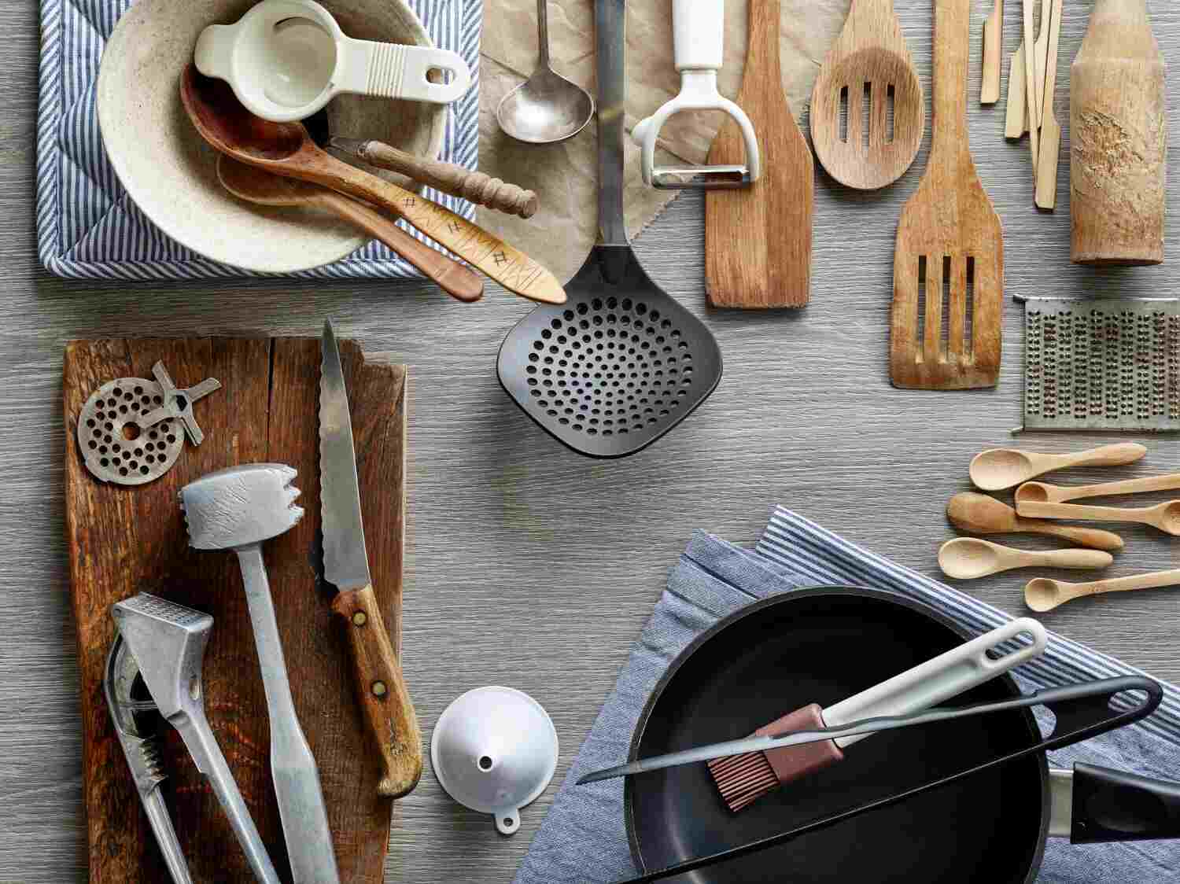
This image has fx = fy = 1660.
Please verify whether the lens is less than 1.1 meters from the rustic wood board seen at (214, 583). Yes
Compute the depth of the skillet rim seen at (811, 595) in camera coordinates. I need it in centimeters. Close to 83.3 centimeters.
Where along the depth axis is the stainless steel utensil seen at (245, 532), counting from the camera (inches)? Its depth is about 32.7 inches.
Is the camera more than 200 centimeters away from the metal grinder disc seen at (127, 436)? No
